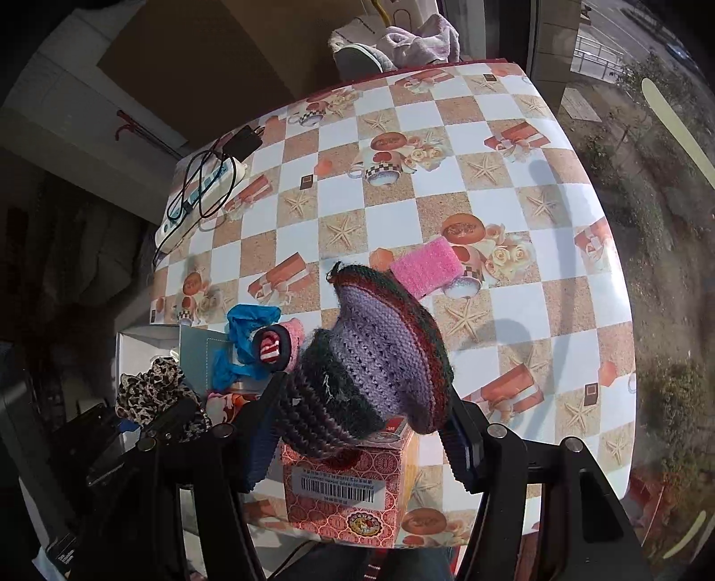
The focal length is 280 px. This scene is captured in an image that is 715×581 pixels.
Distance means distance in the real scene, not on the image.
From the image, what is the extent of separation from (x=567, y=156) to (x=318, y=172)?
377 mm

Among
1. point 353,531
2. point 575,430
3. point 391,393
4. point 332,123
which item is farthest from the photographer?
point 332,123

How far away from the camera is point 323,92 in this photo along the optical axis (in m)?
0.412

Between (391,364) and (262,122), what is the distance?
1.857 ft

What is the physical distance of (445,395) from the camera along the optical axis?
8.4 centimetres

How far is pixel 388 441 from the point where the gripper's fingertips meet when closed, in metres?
0.056

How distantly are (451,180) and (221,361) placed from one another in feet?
1.229

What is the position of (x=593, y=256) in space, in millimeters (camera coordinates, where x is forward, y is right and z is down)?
(246, 287, -60)

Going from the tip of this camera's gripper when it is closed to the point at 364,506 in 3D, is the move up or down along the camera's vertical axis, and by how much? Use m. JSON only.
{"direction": "down", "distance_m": 0.086}

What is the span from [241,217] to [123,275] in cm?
138.3

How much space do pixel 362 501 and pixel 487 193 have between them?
1.134ft

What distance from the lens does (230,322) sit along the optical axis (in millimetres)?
331

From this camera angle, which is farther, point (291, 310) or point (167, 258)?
point (167, 258)

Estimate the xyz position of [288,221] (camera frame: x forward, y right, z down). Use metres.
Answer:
(0.374, -0.104, -0.121)

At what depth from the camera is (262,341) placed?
11.58 inches

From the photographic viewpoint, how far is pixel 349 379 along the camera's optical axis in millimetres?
93

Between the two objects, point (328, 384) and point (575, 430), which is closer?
point (328, 384)

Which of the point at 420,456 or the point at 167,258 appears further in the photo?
the point at 167,258

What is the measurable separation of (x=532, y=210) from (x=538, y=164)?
8.1cm

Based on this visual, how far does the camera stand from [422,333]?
0.088 meters

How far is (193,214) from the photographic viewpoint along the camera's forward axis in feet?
1.374

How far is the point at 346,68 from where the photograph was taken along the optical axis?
0.464 m

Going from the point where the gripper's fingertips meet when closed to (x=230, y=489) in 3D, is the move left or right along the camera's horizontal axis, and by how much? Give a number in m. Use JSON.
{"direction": "left", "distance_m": 0.034}

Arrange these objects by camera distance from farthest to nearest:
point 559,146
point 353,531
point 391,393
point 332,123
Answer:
point 332,123 > point 559,146 > point 353,531 > point 391,393

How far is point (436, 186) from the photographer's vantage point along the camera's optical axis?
32.1cm

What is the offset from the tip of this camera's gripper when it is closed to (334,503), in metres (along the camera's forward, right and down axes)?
(0.013, -0.018, 0.089)

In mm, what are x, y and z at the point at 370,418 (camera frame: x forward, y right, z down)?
(95, 4, 41)
